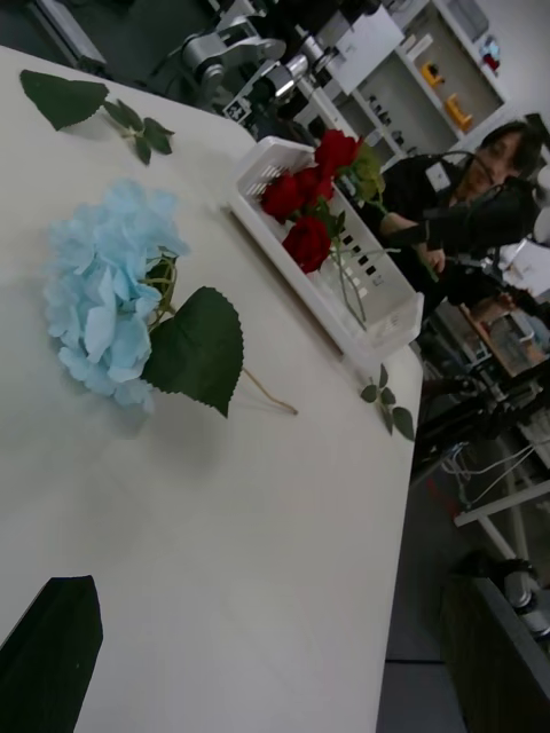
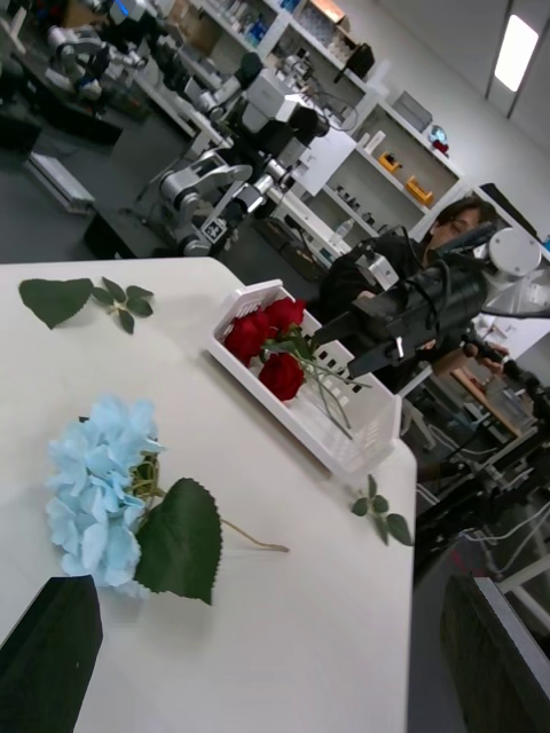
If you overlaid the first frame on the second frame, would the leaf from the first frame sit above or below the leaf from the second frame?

above

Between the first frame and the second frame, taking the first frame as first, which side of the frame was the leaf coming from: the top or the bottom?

the top

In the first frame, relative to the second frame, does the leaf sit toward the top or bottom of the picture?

top

